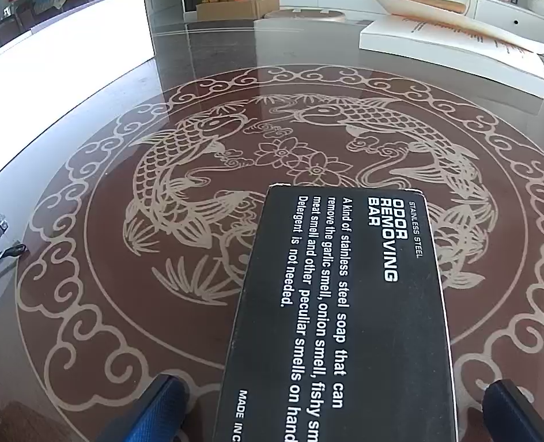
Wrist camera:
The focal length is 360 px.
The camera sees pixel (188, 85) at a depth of 31.6 cm.
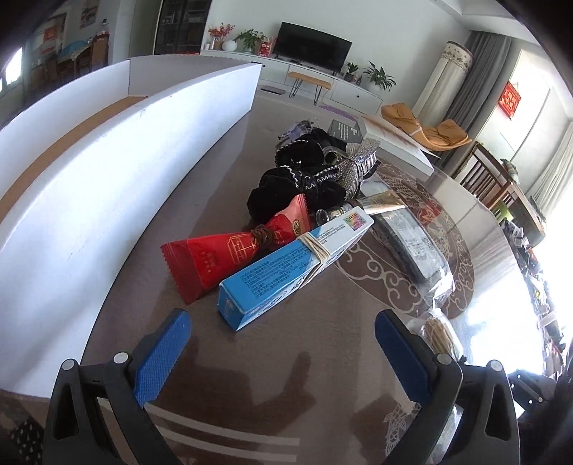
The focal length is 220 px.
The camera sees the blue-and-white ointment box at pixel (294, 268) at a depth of 13.9 cm.
